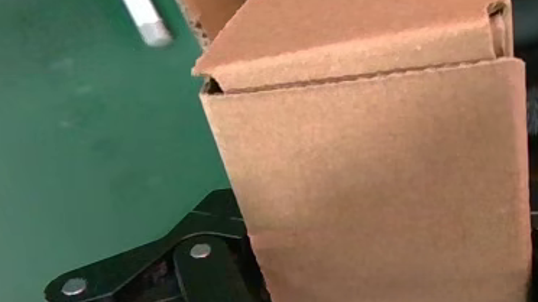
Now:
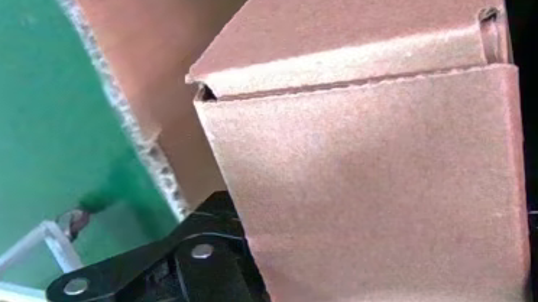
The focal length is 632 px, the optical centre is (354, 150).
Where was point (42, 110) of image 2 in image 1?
[75, 210]
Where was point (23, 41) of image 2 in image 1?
[57, 148]
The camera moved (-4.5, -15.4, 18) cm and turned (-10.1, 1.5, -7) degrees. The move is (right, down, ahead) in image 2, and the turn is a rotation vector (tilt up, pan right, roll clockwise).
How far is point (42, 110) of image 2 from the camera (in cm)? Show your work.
Same point in image 1: (75, 210)
Lens distortion: small
Without the rotation = (75, 210) rotated by (10.1, -1.5, 7) degrees = (55, 63)
Disparity in y = 63 - 110 = -47 px
Pixels from centre = 63 - 150 = -87 px
Depth = (focal length · move down - pixels from centre · move ahead) / disparity = (632 · (-15.4) - (-87) · 18) / (-47) = (-9732.8 - (-1566)) / (-47) = -8166.8 / (-47) = 173.8 cm
